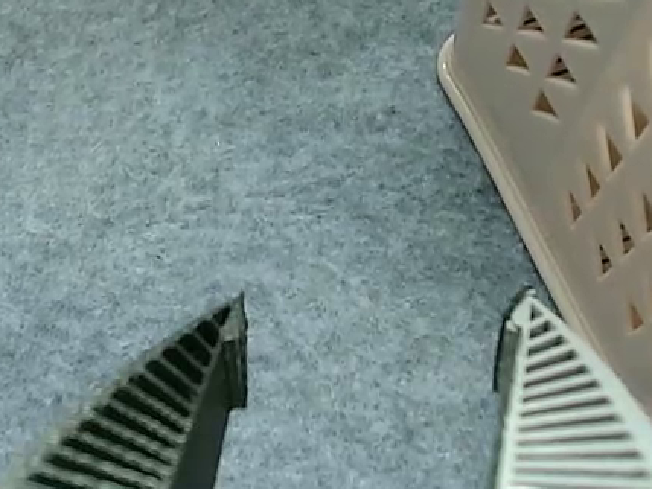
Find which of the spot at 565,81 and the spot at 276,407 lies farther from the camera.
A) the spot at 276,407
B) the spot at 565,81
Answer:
A)
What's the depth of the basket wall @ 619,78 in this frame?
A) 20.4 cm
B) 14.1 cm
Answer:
B)
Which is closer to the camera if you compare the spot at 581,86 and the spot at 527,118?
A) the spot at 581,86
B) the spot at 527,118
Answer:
A)
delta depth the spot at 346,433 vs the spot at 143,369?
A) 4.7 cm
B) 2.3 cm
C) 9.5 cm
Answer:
C)
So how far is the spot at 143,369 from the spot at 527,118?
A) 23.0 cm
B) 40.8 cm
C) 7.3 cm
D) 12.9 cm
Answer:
D)
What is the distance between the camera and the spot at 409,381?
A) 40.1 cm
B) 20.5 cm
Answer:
B)
